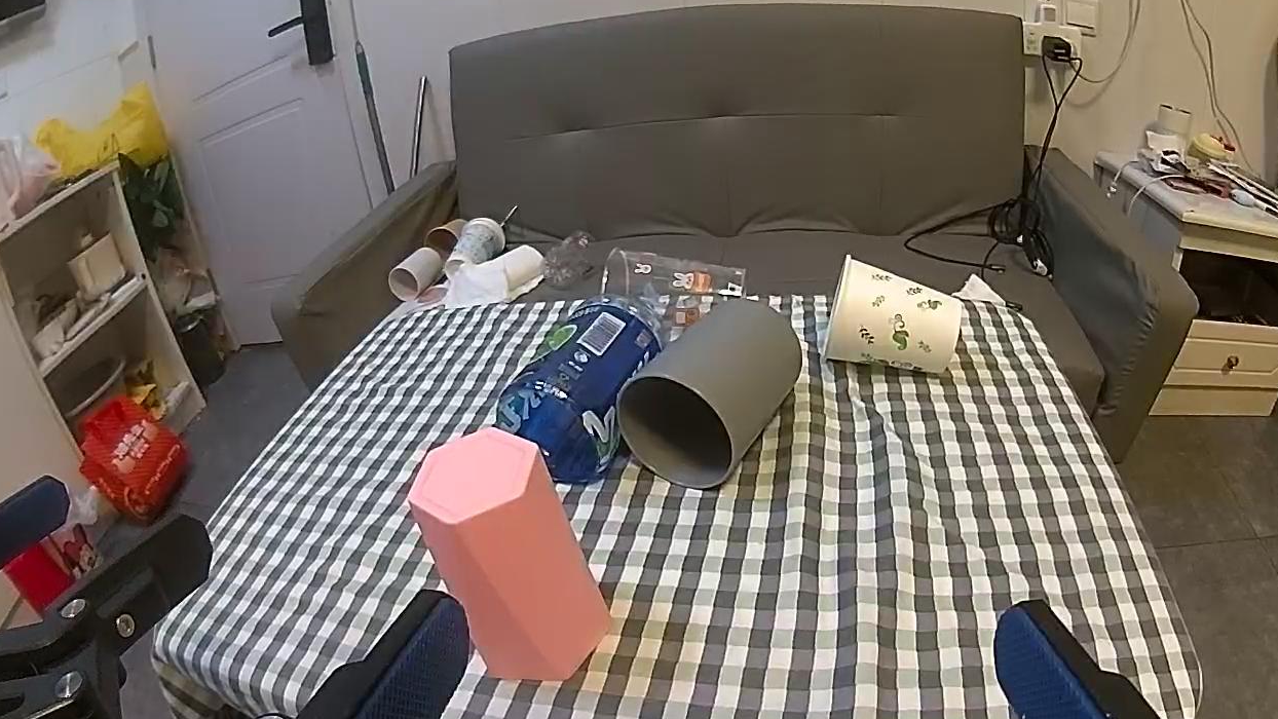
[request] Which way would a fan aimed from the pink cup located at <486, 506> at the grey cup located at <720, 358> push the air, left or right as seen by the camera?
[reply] Right
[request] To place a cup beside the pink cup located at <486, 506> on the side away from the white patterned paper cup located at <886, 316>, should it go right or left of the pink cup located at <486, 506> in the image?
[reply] Left
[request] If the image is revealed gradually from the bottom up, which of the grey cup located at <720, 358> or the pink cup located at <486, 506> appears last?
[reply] The grey cup
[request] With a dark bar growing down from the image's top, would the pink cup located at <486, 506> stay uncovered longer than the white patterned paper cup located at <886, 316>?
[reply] Yes
